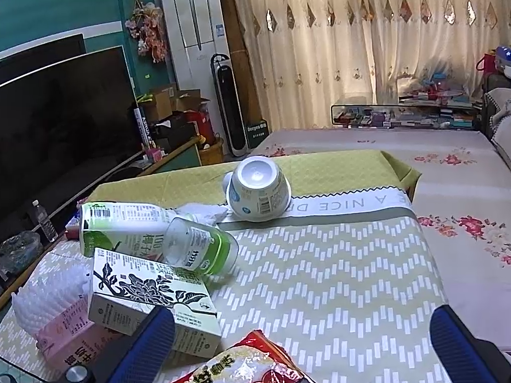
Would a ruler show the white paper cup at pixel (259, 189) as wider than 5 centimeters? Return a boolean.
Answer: True
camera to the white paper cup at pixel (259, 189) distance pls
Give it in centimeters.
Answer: 39.6 centimeters
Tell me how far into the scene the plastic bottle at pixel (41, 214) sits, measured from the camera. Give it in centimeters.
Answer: 115.8 centimeters
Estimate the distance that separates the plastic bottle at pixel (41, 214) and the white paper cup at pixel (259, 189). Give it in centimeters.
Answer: 148.1 centimeters
